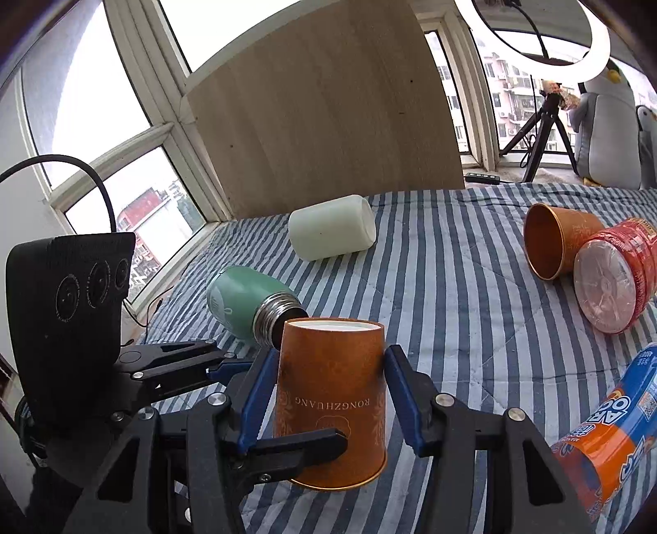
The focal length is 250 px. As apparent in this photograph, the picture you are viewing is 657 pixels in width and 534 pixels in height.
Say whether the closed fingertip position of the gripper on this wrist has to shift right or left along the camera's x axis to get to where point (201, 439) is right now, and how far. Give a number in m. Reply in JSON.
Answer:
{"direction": "left", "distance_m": 0.038}

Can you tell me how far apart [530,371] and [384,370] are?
5.16 inches

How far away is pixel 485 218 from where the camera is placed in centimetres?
28.3

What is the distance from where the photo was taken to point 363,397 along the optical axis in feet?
0.355

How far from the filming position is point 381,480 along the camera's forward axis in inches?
5.13

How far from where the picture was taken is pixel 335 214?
0.956ft

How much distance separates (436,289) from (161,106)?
0.812 metres

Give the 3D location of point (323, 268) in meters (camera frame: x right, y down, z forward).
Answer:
(-0.007, -0.022, 0.333)

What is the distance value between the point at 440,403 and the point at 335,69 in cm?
48.6

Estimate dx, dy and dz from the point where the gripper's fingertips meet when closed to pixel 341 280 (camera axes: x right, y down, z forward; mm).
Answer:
(13, -41, 170)

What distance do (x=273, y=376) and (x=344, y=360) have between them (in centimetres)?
3.4

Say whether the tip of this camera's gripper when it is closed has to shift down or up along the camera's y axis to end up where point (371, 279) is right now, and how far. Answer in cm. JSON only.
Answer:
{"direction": "up", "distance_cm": 4.2}

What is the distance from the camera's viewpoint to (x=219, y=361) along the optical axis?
14.2 centimetres

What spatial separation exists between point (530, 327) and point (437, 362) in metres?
0.091

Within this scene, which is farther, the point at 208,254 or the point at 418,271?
the point at 208,254

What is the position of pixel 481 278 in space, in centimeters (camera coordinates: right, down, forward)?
(15.3, -0.6, 22.2)

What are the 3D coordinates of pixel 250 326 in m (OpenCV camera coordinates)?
(-0.071, 0.037, 0.220)

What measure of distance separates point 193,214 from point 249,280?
0.588 meters

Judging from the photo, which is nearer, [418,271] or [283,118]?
[418,271]

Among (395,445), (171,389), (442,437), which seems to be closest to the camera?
(442,437)

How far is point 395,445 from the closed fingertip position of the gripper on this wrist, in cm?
8.9

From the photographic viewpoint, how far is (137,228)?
524 millimetres

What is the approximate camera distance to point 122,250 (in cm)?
9.6

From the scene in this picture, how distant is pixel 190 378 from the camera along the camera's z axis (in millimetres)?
125

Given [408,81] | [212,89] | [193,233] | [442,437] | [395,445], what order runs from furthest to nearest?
[193,233] → [212,89] → [408,81] → [395,445] → [442,437]

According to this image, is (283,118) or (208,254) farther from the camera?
(208,254)

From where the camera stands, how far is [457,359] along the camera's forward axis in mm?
177
